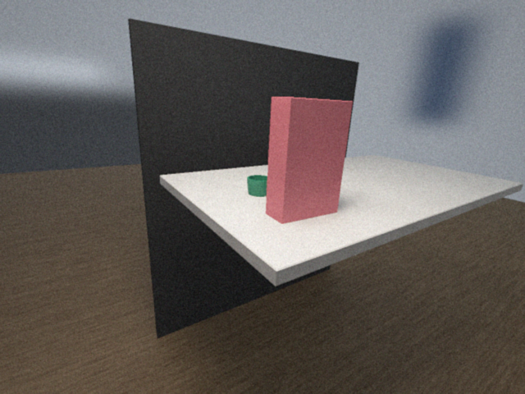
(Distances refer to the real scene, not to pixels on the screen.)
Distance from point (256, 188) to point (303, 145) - 22.3 centimetres
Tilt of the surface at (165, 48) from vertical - 0°
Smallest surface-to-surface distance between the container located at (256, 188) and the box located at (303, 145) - 10.2 centimetres
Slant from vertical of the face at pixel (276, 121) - 0°
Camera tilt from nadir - 72°
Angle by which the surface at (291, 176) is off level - 90°
